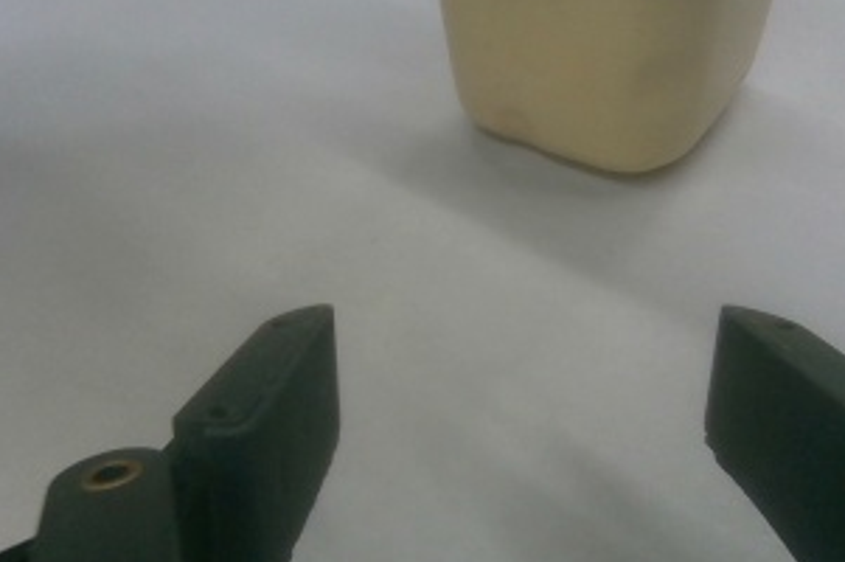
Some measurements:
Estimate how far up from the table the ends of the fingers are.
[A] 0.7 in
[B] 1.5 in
B
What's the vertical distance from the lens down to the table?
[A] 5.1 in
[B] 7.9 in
A
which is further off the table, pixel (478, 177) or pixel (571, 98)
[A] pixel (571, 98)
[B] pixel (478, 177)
A
